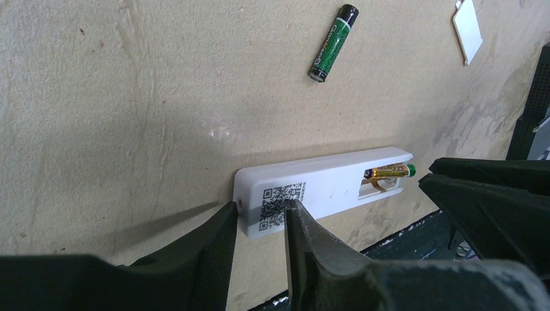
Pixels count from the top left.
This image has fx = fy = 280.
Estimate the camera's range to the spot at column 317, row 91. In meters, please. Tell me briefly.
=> The range from the camera to the spot at column 317, row 91 is 0.167 meters.
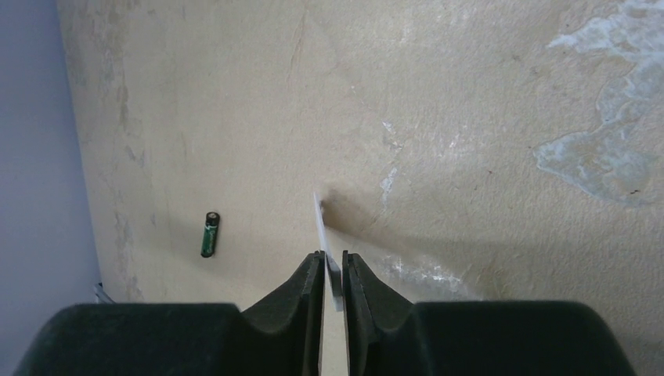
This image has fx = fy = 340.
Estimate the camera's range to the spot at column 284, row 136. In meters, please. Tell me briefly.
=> The range from the camera to the spot at column 284, row 136 is 0.210 meters.
